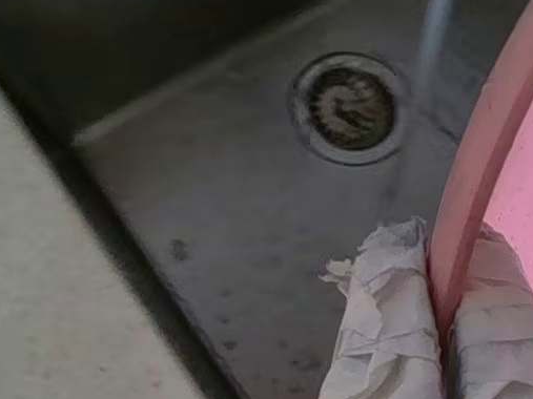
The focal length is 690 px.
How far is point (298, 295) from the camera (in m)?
0.571
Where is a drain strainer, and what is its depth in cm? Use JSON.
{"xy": [348, 91], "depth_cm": 63.5}
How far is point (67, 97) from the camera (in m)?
0.532
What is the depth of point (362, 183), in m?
0.613
